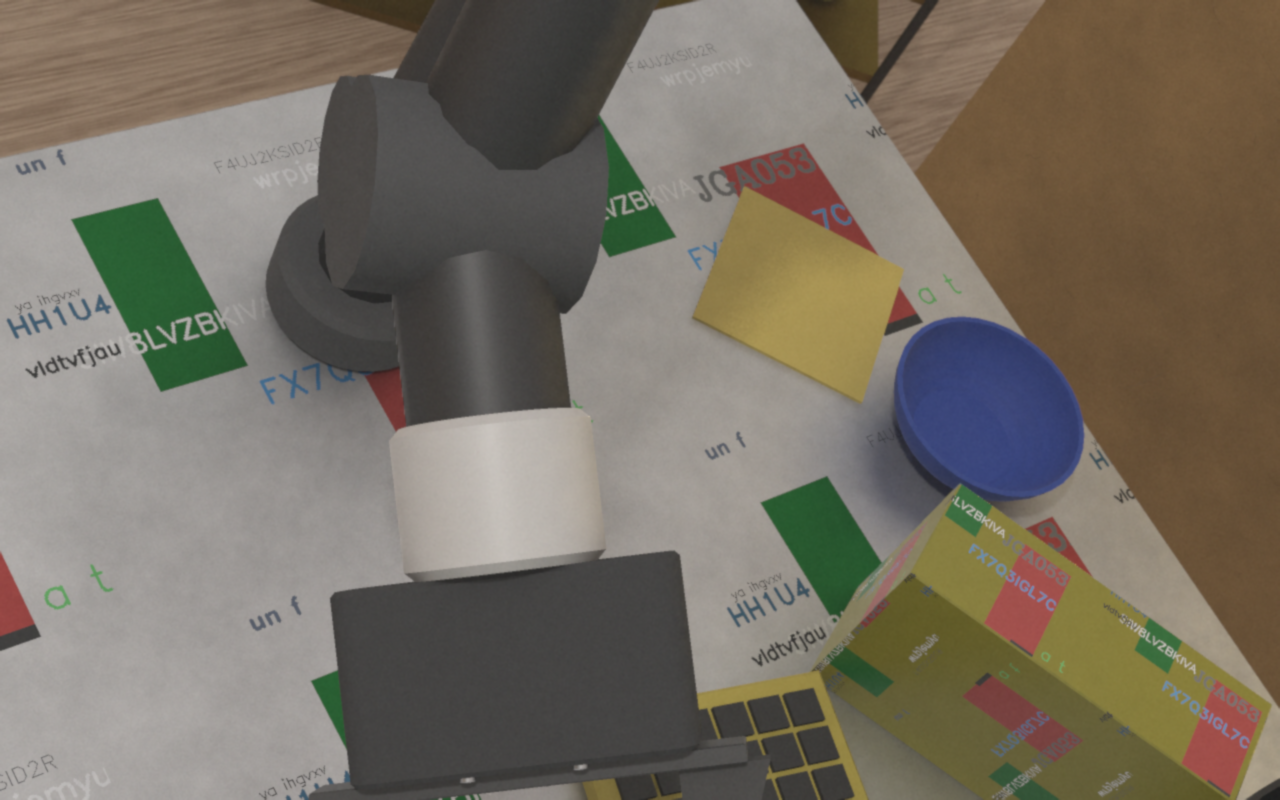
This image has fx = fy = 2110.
Is distance camera to the spot at (502, 96) smaller than 100 cm?
[A] Yes [B] No
A
What distance is there between the spot at (617, 145) and the tile at (800, 295)?
[A] 18.2 cm [B] 37.0 cm [C] 26.0 cm [D] 12.8 cm
D
I want to know how far the box at (1034, 672) is from the bowl at (987, 410).
[A] 23.5 cm [B] 50.5 cm [C] 34.4 cm
A
Does the box at (1034, 672) lie beyond 51 cm of the camera?
[A] No [B] Yes
B
